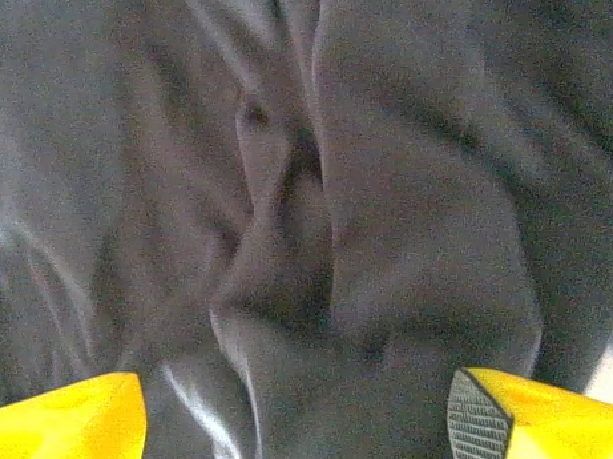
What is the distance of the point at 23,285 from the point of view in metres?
0.38

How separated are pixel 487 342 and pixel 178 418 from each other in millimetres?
176

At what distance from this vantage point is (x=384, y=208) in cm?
18.3

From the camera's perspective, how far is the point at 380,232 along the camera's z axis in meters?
0.18

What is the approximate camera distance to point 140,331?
0.31 metres

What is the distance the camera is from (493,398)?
0.257ft

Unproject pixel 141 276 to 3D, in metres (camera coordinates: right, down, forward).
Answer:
(-0.097, 0.027, 0.307)

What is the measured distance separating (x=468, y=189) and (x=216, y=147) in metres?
0.13

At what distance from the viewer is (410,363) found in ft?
0.58

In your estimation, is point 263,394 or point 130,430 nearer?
point 130,430

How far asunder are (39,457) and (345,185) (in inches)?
5.36

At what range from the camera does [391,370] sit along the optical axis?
179 mm

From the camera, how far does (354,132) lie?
7.12 inches

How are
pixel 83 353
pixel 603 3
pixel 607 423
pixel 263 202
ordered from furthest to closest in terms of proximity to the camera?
pixel 83 353
pixel 263 202
pixel 603 3
pixel 607 423

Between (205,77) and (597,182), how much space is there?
177 millimetres

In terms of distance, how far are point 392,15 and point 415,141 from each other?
4.3 centimetres

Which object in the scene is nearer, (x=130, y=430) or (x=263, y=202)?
(x=130, y=430)

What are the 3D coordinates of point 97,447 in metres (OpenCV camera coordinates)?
(-0.029, 0.030, 0.073)

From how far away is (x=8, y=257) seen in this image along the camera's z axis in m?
0.38

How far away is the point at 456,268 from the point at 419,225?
1.9cm

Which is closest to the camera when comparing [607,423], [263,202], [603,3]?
[607,423]

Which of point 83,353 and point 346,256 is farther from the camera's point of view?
point 83,353

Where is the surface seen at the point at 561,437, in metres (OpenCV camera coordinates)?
(0.033, 0.027, 0.070)
